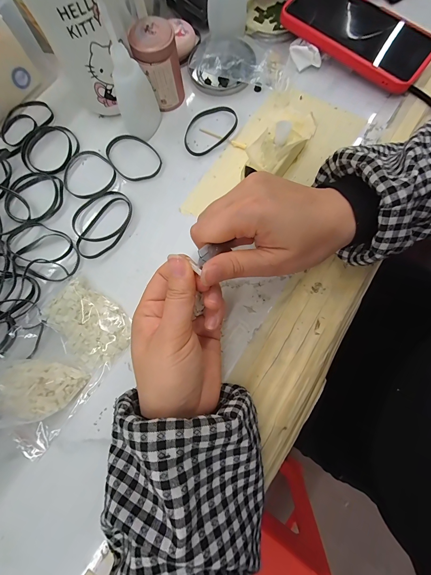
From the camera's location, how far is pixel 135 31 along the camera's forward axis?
0.808 ft

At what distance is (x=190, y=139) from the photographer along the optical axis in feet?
0.971

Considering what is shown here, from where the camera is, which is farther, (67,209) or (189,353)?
(67,209)

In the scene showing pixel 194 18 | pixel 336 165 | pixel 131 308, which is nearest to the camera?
pixel 336 165

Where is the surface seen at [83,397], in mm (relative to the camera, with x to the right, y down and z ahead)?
(-121, 101, 236)

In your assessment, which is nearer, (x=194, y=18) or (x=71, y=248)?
(x=71, y=248)

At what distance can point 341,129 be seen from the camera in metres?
0.288

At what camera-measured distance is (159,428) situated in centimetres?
14.6

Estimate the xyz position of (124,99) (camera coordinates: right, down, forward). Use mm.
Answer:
(-90, -187, 256)

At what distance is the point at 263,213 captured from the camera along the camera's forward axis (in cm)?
17.0

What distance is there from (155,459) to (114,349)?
120 mm

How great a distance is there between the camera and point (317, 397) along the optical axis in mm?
236

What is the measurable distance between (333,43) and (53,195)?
0.347m

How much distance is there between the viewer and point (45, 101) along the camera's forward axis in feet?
1.026

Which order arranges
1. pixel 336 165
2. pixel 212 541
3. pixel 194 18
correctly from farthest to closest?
pixel 194 18
pixel 336 165
pixel 212 541

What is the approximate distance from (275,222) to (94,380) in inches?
8.30

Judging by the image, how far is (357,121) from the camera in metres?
0.289

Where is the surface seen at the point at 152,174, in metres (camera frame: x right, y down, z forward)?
(-0.070, -0.125, 0.285)

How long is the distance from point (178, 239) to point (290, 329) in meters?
0.142

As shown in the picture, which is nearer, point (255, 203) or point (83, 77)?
point (255, 203)

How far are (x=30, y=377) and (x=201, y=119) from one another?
0.317m

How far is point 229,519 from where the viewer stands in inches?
6.36

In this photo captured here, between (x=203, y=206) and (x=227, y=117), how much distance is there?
11.5 centimetres
